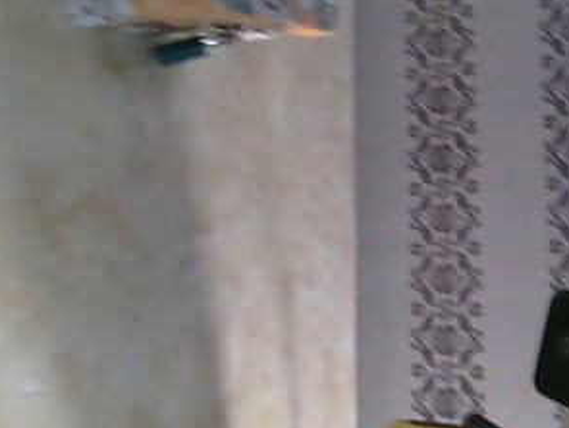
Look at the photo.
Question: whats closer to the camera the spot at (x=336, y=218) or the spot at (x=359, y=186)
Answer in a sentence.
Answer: Comparing how far the spot at (x=336, y=218) and the spot at (x=359, y=186) are from the camera, the nearer is the spot at (x=336, y=218).

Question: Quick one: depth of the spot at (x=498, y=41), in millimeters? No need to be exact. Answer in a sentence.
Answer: The spot at (x=498, y=41) appears at a camera distance of 747mm.

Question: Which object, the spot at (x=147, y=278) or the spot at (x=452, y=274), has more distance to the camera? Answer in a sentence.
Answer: Ranking the spot at (x=147, y=278) and the spot at (x=452, y=274) by depth, the farther comes out as the spot at (x=452, y=274).

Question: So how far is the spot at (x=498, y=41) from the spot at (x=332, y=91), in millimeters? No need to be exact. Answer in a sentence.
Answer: A string stretched from the spot at (x=498, y=41) to the spot at (x=332, y=91) would measure 198mm.

